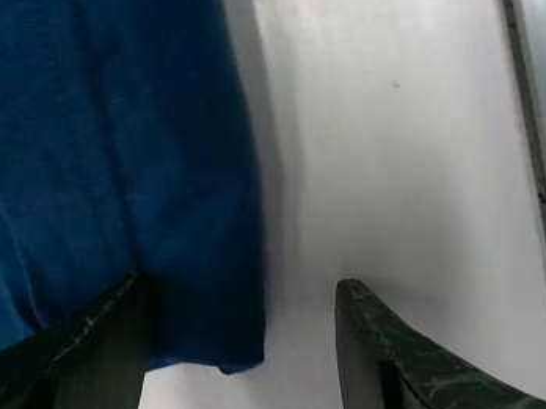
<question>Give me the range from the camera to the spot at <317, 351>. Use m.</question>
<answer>0.157 meters, roughly.</answer>
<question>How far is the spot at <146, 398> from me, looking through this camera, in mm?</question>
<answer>About 172 millimeters from the camera.</answer>
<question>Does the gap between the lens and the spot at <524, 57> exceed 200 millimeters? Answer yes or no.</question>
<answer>No</answer>
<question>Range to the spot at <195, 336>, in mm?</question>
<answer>About 148 millimeters from the camera.</answer>
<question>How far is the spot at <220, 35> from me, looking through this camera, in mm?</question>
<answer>Roughly 130 millimeters.</answer>
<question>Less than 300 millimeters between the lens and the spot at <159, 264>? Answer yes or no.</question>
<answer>Yes</answer>
